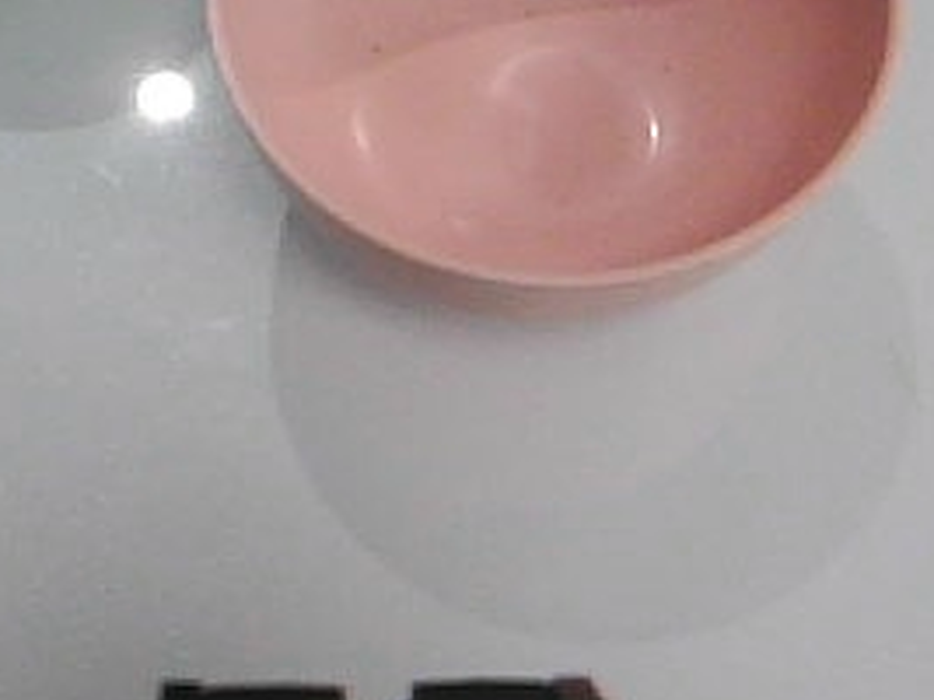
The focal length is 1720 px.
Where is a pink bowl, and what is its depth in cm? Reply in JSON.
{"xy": [547, 5], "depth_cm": 38.7}
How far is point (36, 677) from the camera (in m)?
0.340
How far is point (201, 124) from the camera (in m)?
0.394
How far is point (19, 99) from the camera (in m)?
0.396
